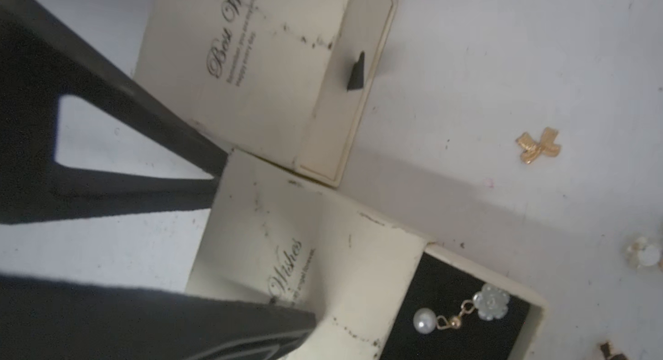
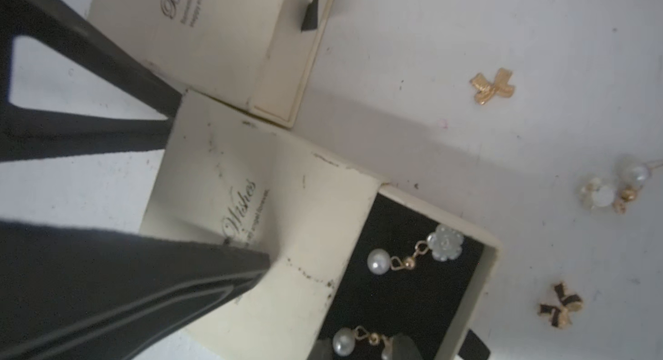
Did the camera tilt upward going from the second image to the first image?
Yes

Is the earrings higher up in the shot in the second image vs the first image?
Yes

